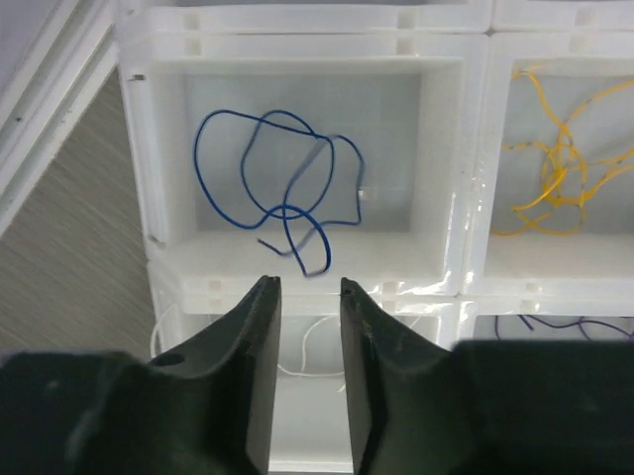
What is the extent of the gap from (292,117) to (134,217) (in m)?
0.13

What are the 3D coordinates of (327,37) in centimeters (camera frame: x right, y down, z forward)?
(0.4, -8.4, 16.1)

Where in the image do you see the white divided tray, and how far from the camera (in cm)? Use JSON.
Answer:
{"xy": [480, 178], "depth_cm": 17.7}

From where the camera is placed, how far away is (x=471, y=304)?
7.69 inches

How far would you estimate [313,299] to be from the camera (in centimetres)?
19.7

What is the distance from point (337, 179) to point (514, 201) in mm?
118

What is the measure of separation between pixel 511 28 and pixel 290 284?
0.15m

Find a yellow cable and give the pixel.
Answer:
(560, 173)

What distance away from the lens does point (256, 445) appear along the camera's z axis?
84mm

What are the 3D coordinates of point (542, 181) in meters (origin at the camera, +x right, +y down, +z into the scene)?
(0.146, -0.038, 0.250)

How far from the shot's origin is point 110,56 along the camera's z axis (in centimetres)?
24.1

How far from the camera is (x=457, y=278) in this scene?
0.628 feet

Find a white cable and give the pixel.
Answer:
(304, 346)

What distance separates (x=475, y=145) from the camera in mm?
173

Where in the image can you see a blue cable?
(284, 206)

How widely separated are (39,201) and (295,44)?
0.22 metres

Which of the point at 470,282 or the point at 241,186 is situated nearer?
the point at 470,282

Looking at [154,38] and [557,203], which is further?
[557,203]

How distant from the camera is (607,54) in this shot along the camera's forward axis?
0.16m

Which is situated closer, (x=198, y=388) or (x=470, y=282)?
(x=198, y=388)

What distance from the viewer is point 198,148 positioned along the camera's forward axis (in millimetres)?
252
